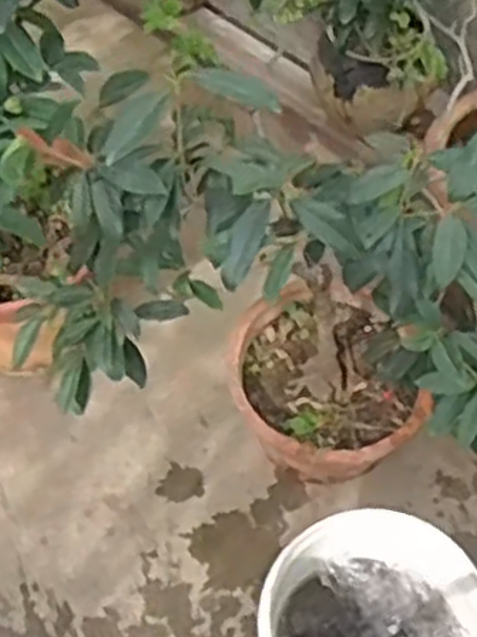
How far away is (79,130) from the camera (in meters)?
0.91

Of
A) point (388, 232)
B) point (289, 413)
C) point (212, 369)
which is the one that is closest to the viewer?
point (388, 232)

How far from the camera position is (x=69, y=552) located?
1582 mm

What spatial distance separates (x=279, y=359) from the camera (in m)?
1.57

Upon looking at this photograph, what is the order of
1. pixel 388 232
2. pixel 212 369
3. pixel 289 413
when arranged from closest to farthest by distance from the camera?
pixel 388 232 < pixel 289 413 < pixel 212 369

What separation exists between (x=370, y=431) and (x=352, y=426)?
3.1 centimetres

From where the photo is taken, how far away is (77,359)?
1.02 meters

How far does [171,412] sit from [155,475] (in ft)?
0.39

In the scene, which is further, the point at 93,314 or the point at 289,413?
the point at 289,413

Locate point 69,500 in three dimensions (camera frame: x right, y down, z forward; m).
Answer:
(-0.300, 0.323, 1.631)

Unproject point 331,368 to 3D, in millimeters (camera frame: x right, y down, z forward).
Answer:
(153, 83, 1529)

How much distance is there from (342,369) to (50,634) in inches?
25.42

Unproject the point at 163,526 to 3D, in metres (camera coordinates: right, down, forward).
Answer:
(-0.131, 0.361, 1.601)

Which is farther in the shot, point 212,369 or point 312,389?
point 212,369

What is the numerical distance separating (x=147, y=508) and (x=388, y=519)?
484 mm

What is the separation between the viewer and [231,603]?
152.6 cm

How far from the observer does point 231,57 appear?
1982mm

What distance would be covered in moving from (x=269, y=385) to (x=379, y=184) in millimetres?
667

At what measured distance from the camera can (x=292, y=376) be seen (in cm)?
154.0

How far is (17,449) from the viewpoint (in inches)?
66.27

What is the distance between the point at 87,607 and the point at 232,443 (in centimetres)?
37.6

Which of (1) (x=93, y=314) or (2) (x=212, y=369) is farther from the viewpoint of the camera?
(2) (x=212, y=369)

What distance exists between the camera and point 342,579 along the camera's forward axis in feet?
4.46
